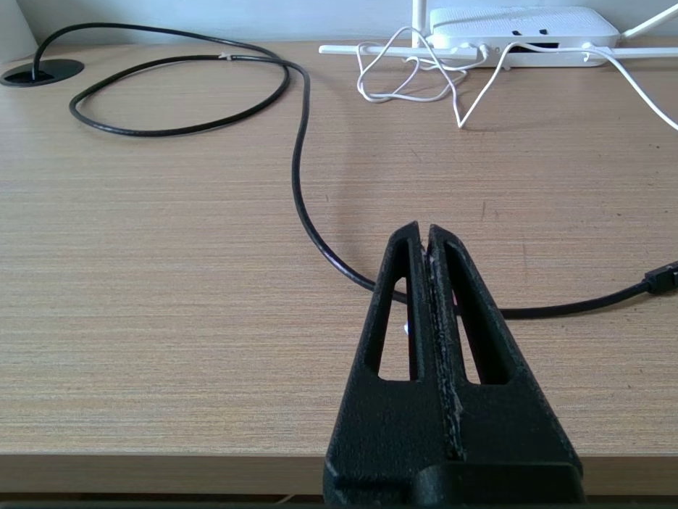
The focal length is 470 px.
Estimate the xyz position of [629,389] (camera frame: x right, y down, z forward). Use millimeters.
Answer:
(141, 66, 213)

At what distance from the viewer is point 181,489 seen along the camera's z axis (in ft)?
0.76

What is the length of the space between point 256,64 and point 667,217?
44.7 centimetres

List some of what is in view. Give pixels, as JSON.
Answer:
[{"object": "thick black ethernet cable", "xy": [295, 167]}]

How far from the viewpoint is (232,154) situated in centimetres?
41.6

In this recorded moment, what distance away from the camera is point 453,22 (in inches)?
21.73

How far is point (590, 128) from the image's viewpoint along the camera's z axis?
0.41 m

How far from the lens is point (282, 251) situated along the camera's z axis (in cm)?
31.6

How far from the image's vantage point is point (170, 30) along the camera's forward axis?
0.64 metres

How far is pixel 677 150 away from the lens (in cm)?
36.7

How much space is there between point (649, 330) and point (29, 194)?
1.462 ft

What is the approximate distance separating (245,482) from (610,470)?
0.17 metres

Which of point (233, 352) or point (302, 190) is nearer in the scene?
point (233, 352)

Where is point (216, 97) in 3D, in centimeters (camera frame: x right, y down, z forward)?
(-12.5, -16.2, 50.0)

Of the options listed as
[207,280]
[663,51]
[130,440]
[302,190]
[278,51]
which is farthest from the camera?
[278,51]

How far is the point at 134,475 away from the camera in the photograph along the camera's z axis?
228 millimetres

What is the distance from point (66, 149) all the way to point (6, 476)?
29.7cm

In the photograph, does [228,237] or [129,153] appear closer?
[228,237]
